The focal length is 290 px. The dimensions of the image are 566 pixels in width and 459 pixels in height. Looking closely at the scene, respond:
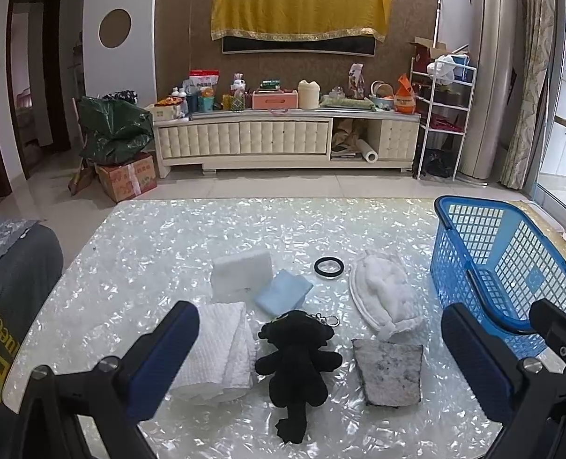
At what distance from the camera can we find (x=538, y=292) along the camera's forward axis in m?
0.294

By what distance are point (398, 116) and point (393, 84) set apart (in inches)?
13.45

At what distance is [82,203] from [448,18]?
2883 millimetres

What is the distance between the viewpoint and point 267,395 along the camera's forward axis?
11.47 inches

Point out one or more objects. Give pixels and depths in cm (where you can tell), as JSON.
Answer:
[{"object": "waffle-textured white towel", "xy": [219, 354], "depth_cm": 27.4}, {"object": "black plush toy", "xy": [297, 366], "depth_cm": 27.6}, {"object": "white foam block", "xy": [241, 277], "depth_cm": 41.9}, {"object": "black ring", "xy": [329, 267]}, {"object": "pearly table", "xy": [135, 260], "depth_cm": 48.5}, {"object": "pale blue cloth", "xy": [283, 291], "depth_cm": 40.5}]

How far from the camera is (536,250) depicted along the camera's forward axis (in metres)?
0.311

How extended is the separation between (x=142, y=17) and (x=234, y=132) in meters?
1.211

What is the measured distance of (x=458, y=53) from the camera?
1.479 meters

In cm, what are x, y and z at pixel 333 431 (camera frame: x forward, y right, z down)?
(25.0, 4.7, 21.9)

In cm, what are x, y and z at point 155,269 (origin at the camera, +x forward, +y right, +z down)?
(46.7, -22.5, 7.1)

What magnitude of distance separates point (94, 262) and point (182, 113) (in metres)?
1.365

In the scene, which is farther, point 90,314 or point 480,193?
point 480,193

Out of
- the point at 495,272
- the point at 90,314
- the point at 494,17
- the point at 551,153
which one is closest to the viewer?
the point at 90,314

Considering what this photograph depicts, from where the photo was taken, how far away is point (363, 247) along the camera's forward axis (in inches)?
20.21

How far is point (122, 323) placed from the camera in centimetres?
36.7

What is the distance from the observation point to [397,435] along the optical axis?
0.235 meters

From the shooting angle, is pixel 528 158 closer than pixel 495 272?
No

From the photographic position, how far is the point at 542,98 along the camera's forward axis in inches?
48.79
